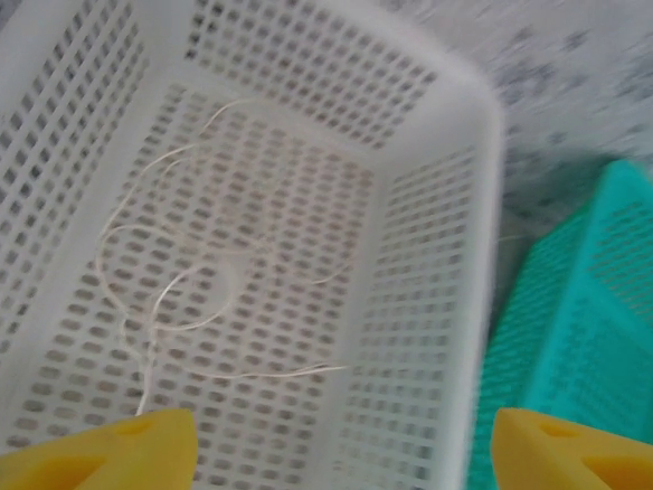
**Question:** If one sentence says the white basket located at (x=92, y=86) is not left of centre and another says the white basket located at (x=92, y=86) is not right of centre, which sentence is correct, the second or the first?
**Answer:** the second

**Question:** If a hand at the photo's centre reaches for the white basket located at (x=92, y=86), does it go left or right?
**Answer:** left

